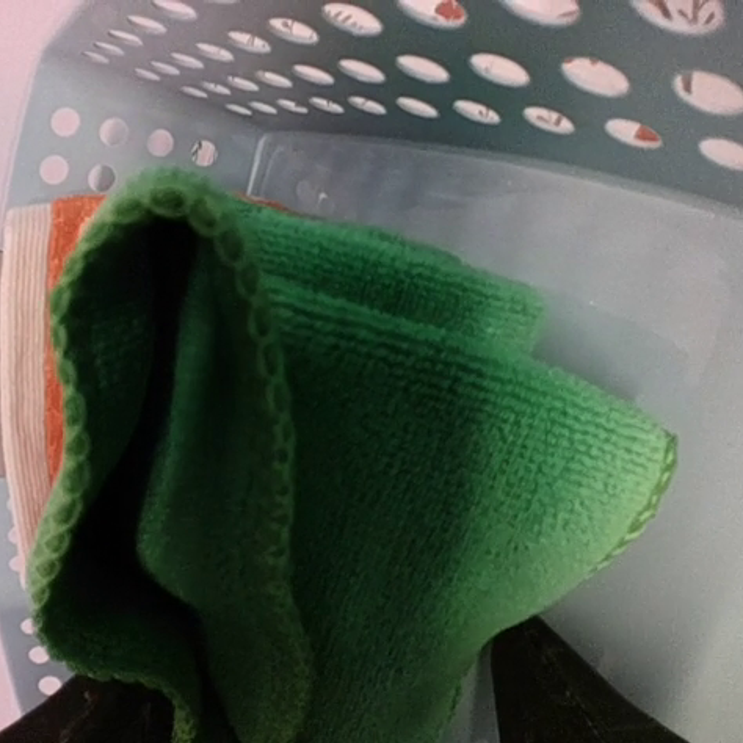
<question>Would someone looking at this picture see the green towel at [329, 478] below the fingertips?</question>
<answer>no</answer>
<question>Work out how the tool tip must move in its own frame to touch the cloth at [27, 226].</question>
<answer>left by 3.4 inches, up by 2.7 inches, forward by 2.8 inches</answer>
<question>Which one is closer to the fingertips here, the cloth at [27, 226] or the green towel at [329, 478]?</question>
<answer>green towel</answer>
